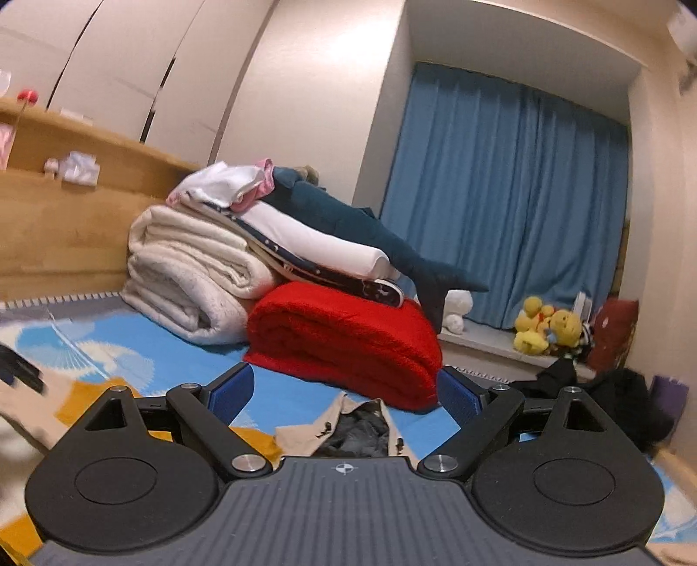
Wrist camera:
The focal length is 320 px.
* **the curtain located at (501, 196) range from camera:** 1.84 m
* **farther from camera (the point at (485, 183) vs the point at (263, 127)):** the point at (485, 183)
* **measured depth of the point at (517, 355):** 1.23 m
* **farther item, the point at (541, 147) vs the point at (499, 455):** the point at (541, 147)
